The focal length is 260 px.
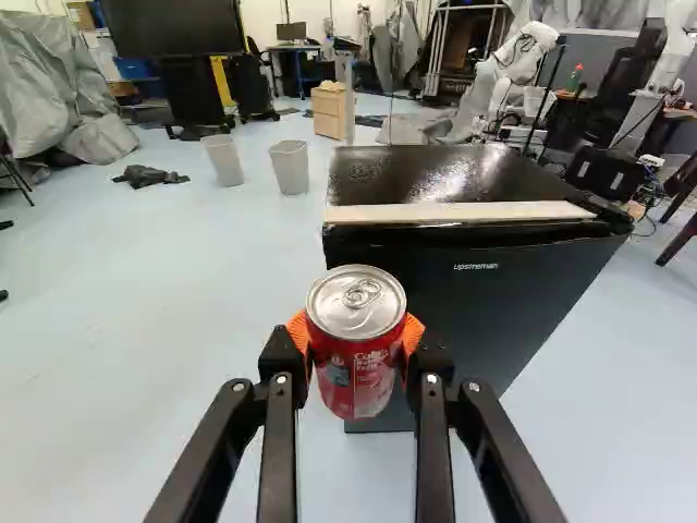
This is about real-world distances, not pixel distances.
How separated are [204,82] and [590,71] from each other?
445.0 cm

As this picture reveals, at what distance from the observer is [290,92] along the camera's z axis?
21.018ft

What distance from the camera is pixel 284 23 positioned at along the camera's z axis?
5.614m

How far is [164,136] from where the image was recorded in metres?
3.840

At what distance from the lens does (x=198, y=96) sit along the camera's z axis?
11.476ft

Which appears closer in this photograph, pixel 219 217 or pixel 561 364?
pixel 561 364

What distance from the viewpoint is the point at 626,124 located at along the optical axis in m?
1.416

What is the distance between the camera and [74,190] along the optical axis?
2433 millimetres

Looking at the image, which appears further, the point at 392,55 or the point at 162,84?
the point at 392,55

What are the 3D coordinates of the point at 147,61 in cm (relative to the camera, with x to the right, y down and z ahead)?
(-322.1, -321.7, 382.6)

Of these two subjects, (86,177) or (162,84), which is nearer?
(86,177)

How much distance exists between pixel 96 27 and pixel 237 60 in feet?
5.959

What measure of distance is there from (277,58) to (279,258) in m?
6.862

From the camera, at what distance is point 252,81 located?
4.102m

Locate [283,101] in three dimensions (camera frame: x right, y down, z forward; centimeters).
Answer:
(-172.6, -389.8, 589.5)

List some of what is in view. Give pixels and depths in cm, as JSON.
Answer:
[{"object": "fridge", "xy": [457, 300], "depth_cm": 46.8}, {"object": "bins", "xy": [291, 169], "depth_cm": 215.9}, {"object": "dark stand", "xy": [194, 92], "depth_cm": 345.8}]

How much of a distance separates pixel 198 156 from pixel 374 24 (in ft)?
22.734

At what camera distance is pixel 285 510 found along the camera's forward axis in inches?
3.11
